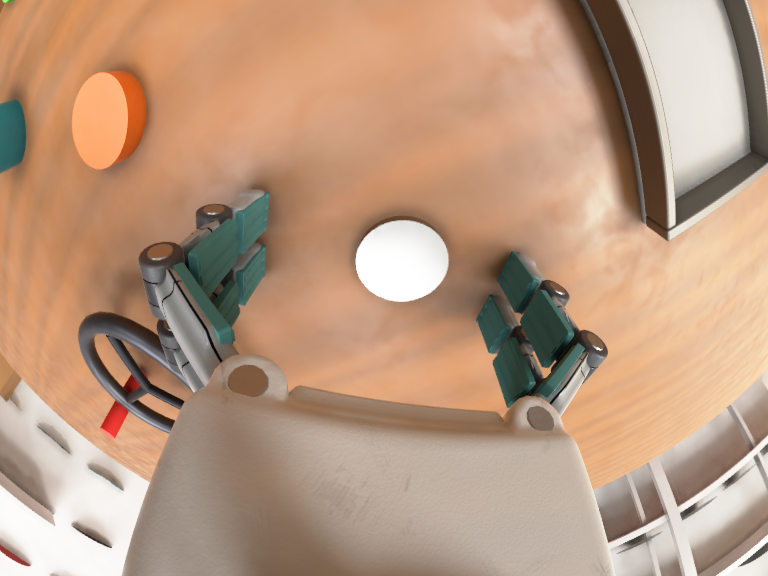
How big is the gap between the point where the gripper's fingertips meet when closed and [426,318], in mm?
44

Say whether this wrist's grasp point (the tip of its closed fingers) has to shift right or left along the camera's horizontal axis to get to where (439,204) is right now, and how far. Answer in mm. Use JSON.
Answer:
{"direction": "right", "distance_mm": 25}

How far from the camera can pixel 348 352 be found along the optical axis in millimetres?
186

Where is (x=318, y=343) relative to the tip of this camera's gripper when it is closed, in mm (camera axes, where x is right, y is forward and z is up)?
(-41, 33, -48)

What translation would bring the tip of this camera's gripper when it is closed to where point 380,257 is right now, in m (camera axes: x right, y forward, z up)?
(-0.002, -0.008, 0.001)

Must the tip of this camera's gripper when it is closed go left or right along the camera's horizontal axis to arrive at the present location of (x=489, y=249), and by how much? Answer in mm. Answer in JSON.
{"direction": "right", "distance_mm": 52}

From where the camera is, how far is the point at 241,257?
0.127 metres

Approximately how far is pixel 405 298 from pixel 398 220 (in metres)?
0.043

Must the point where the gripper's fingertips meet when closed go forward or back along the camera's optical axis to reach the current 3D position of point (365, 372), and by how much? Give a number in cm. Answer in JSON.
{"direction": "forward", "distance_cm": 4.8}

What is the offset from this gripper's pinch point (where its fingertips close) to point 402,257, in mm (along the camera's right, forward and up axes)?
(8, -8, 1)

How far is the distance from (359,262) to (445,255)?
4.1 centimetres

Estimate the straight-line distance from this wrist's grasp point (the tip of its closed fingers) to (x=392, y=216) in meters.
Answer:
0.024

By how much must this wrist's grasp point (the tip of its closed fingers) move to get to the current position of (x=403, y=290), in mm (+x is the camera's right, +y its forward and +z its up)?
(9, 2, -14)

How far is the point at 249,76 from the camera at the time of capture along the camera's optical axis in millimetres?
96

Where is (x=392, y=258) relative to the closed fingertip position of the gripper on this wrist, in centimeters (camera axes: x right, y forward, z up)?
(0.4, -0.8, 0.1)

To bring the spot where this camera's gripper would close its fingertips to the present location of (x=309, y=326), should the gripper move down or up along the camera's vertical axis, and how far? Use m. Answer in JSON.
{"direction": "down", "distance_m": 0.036}

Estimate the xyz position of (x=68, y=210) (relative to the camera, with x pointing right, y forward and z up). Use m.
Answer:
(-0.222, 0.122, 0.055)

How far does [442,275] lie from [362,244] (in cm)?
4.2

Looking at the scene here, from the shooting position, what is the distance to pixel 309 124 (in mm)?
111

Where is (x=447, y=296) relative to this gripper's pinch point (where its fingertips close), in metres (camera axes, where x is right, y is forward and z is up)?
(0.034, 0.012, -0.018)
